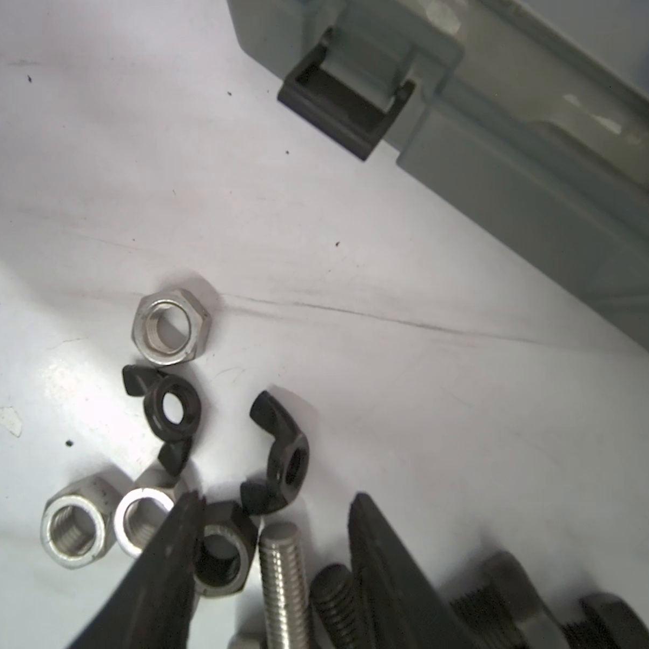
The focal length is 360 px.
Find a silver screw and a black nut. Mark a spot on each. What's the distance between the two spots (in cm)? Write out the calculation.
Silver screw: at (285, 579), depth: about 11.8 cm
Black nut: at (221, 556), depth: about 12.6 cm
Offset in the image plane: about 2.2 cm
Depth offset = 12.6 - 11.8 = 0.8 cm
Straight-line distance = sqrt(offset in the image plane^2 + depth offset^2) = sqrt(2.2^2 + 0.8^2) = 2.3 cm
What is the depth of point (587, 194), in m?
0.08
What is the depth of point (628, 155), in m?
0.12
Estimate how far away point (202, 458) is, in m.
0.13
